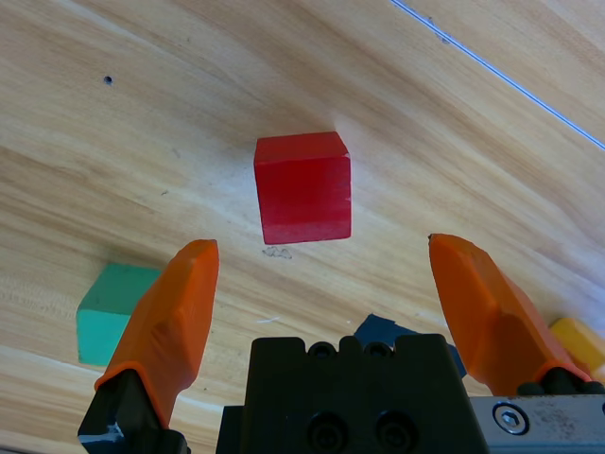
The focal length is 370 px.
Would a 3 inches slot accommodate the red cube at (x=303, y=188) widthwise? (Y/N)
Y
